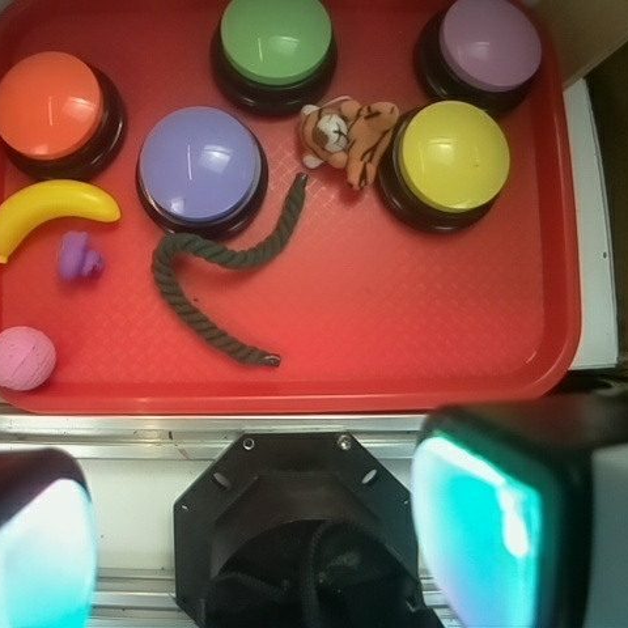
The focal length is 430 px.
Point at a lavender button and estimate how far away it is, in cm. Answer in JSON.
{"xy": [202, 162], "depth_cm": 25.9}
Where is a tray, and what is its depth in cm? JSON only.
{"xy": [450, 353], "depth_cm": 29.4}
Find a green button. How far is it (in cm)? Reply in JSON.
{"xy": [275, 41], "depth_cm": 26.7}
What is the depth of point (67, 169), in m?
0.28
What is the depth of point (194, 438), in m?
0.28
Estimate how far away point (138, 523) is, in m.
0.28
